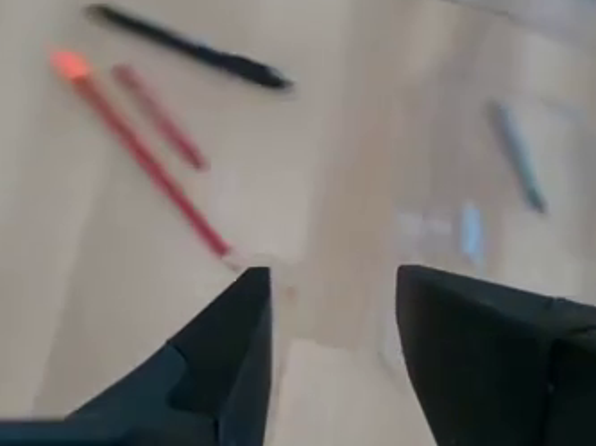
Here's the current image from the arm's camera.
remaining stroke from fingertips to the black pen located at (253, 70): 31.5 cm
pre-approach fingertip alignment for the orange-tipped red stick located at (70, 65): 14.7 cm left, 0.4 cm up
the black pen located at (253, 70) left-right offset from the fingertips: 2.8 cm left
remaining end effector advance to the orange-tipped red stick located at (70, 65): 29.1 cm
